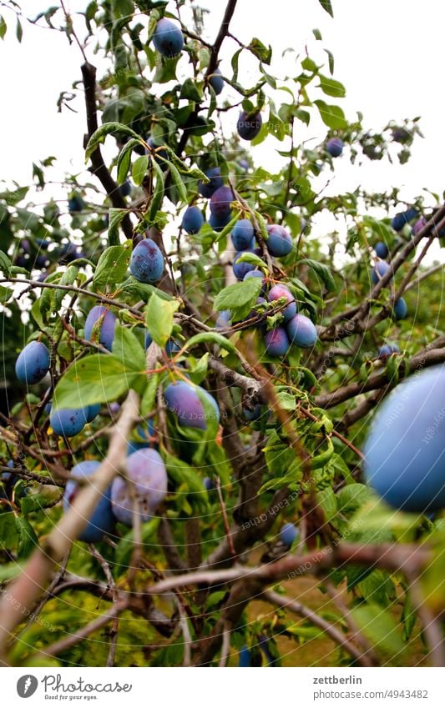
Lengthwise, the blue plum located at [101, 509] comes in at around 4.5 centimetres.
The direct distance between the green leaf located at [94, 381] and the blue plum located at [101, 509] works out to 7.2 centimetres.
